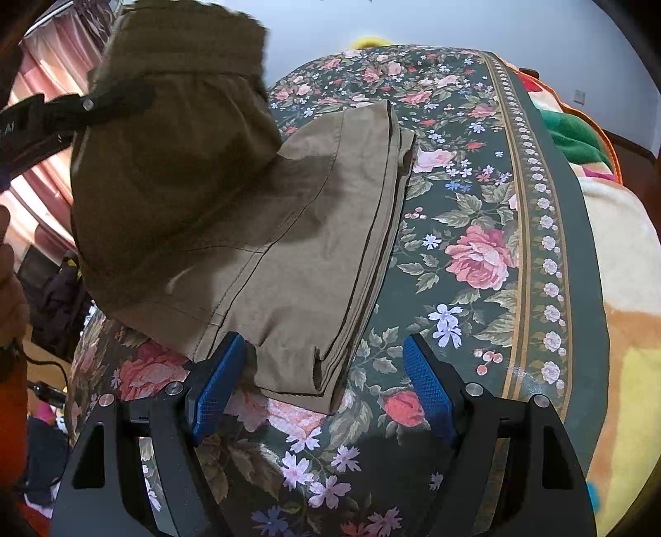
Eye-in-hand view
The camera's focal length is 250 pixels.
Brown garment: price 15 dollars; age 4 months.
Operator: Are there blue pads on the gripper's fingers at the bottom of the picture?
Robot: Yes, both have them.
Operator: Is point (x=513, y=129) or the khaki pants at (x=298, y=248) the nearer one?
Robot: khaki pants at (x=298, y=248)
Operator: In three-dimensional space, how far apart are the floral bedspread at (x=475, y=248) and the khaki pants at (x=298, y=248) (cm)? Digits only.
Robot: 12.1
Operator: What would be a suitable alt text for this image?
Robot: Grippers handling a khaki garment on a flower-patterned bed cover.
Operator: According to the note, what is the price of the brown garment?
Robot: 15 dollars
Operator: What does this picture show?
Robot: A gripper with two black fingers faces a folded brownish garment on a dark green floral cloth, while another black gripper holds part of the garment at the upper left.
